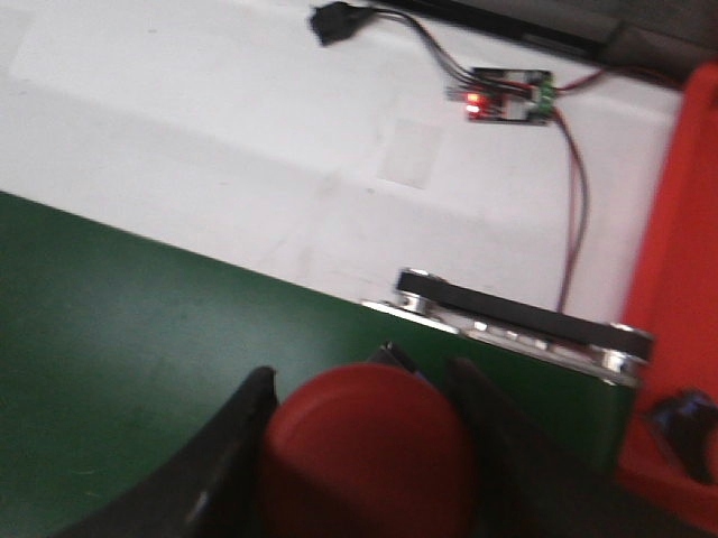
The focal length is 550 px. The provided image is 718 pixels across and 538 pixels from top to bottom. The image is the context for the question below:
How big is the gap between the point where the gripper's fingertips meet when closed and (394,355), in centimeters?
2.1

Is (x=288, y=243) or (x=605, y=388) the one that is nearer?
(x=605, y=388)

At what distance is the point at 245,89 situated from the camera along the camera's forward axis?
34.6 cm

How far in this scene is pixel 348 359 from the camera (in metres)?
0.24

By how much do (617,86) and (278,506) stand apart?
0.34m

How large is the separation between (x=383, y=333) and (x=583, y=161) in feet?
0.57

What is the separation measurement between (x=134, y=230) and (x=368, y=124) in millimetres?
154

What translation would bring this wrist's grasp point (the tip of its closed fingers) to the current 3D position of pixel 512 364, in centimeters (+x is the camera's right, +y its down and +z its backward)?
(6.5, 1.5, -12.3)

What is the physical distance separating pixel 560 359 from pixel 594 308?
8.5 centimetres

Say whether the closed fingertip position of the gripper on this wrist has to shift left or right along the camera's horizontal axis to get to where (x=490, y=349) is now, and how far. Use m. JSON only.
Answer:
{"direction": "right", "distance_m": 0.056}

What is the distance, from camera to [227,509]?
0.07m

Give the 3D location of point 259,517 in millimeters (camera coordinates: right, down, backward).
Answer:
(-15, 41, -87)

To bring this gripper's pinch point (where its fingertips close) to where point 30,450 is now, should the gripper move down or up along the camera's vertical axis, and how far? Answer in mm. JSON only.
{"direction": "down", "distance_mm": 52}

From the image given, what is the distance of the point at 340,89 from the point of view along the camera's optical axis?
34.4 centimetres

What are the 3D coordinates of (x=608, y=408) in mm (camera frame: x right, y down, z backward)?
(107, 65, -236)

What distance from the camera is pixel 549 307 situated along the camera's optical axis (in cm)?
31.3

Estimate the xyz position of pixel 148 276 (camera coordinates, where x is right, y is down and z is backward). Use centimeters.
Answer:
(-9.4, 0.9, -25.3)

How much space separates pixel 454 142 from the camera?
33.4 cm

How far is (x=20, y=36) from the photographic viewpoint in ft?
1.18

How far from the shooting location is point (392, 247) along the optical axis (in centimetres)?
32.3

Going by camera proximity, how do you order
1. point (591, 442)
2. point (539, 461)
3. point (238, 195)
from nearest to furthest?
point (539, 461) → point (591, 442) → point (238, 195)

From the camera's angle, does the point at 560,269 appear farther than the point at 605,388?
Yes

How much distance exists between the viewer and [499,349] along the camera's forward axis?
241 mm

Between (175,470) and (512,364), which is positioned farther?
(512,364)

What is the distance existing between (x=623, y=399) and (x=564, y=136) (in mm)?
164

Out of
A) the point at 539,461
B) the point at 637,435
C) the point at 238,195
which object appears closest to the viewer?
the point at 539,461
